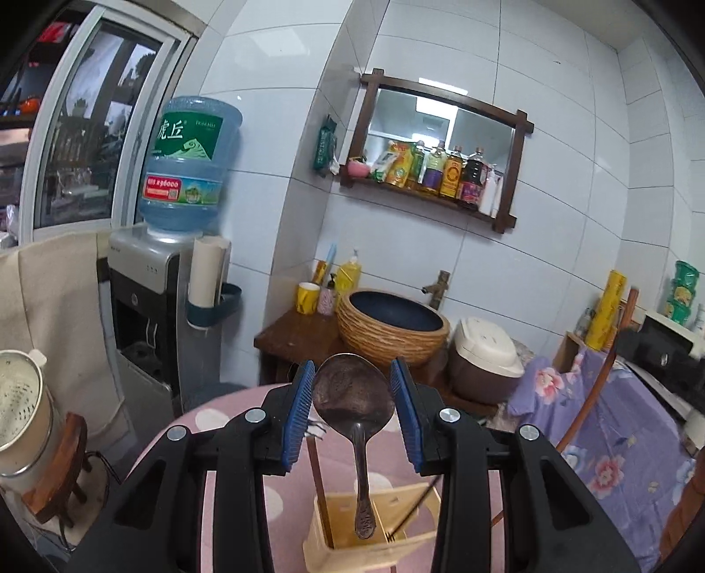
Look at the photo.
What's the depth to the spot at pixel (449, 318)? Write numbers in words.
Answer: One hundred thirteen centimetres.
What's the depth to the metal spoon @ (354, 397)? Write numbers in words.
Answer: Eleven centimetres.
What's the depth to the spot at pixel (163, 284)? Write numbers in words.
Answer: Fifty-four centimetres.
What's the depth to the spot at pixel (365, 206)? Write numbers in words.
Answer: One hundred eight centimetres.
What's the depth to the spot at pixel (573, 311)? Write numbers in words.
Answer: One hundred centimetres.
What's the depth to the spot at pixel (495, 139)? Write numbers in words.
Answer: Eighty-nine centimetres.
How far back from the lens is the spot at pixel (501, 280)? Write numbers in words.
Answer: One hundred four centimetres.
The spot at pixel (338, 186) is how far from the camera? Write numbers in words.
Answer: One hundred eight centimetres.
